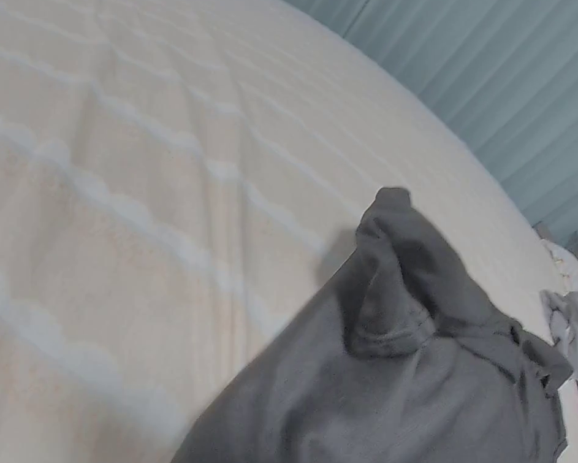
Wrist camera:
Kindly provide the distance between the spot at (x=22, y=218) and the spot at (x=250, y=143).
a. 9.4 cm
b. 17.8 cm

b.

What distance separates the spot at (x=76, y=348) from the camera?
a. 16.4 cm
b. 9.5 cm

b.

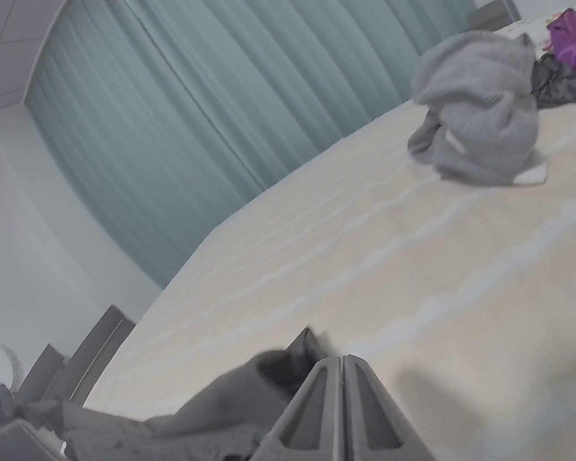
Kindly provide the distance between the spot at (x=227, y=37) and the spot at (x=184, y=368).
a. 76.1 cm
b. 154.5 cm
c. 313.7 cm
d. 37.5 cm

b.

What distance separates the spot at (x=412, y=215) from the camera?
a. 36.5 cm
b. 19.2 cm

b.

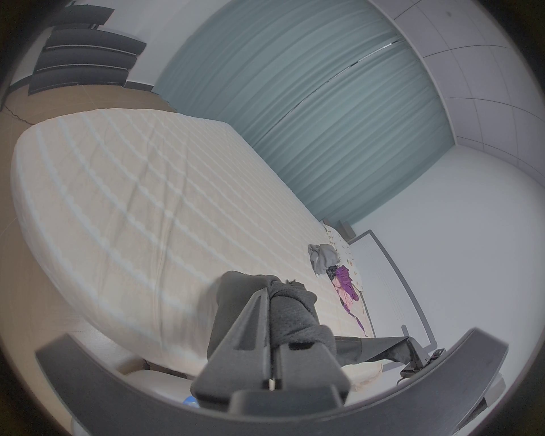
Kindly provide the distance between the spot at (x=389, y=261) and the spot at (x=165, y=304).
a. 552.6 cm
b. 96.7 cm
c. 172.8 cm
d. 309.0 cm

c.

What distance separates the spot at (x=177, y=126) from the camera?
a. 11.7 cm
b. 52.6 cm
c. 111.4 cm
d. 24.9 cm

b.

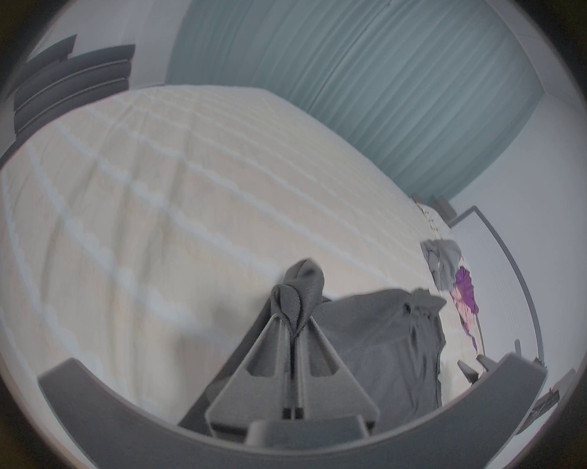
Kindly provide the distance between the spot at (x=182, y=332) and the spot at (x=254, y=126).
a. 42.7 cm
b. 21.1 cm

a.

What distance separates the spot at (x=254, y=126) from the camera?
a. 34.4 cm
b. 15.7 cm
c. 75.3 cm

a.

